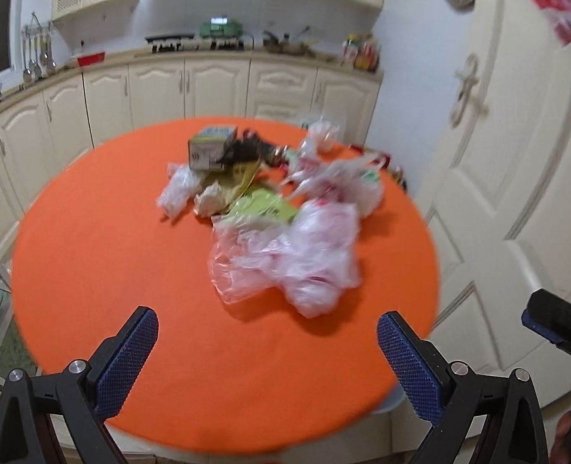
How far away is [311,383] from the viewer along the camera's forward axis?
17.4 centimetres

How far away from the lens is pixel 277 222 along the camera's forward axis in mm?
255

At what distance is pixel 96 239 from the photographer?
24.3 cm

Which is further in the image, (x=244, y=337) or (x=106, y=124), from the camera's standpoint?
(x=106, y=124)

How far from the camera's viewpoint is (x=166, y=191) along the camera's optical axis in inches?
11.94

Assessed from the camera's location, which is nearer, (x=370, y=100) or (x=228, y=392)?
(x=228, y=392)

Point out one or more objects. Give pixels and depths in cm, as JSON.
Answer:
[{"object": "round orange table", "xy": [139, 279], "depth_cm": 21.8}, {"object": "pink plastic bag", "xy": [295, 262], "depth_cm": 22.5}, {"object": "small crumpled bag", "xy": [179, 190], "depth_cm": 30.0}, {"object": "green-yellow wrapper", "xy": [261, 207], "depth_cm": 27.3}, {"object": "cardboard box", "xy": [211, 148], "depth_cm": 31.8}]

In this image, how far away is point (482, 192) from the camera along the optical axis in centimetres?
55.1

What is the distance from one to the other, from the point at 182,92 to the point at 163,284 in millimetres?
1597

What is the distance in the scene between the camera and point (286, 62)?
1.341m

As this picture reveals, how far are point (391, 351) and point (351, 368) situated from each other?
104 mm

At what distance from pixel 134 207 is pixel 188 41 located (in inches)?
68.91

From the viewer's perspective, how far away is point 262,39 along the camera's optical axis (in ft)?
4.803

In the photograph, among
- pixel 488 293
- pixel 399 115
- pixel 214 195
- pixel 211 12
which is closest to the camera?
pixel 214 195

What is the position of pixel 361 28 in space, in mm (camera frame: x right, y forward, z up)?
(626, 1558, 1592)

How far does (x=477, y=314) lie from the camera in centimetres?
51.7

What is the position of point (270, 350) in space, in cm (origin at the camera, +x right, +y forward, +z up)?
(-1.0, 19.1, -9.2)

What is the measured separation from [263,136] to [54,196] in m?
0.386
